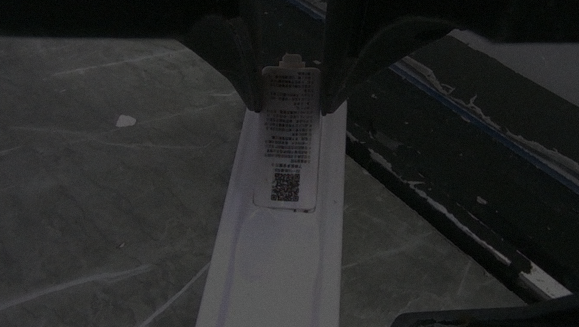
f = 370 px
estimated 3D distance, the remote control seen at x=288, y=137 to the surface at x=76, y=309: 10 centimetres
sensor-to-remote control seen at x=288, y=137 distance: 15 centimetres
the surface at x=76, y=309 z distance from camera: 14 centimetres
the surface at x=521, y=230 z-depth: 17 centimetres
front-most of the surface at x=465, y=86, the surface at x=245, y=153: The surface at x=245, y=153
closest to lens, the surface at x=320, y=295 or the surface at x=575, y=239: The surface at x=320, y=295
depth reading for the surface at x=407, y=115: 21 centimetres
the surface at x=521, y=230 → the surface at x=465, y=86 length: 9 centimetres
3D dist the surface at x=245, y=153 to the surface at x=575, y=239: 15 centimetres
